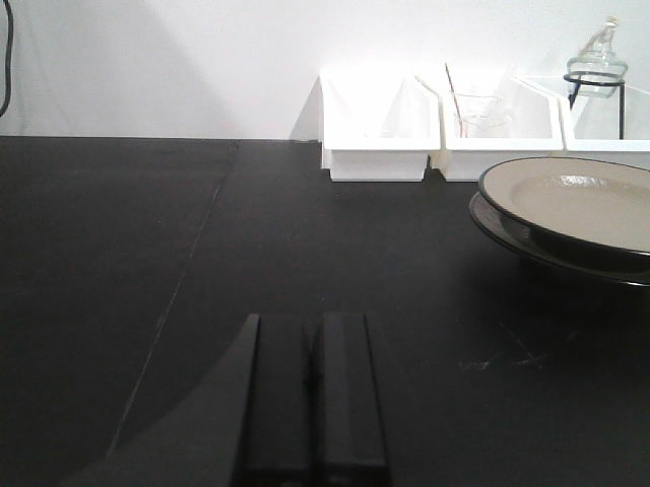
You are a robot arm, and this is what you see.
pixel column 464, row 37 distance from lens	81.7 cm.
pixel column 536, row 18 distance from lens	80.5 cm.
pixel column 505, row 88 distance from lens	81.8 cm.
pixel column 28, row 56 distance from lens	82.4 cm.
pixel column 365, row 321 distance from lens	10.7 cm.
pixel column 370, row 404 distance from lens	8.3 cm.
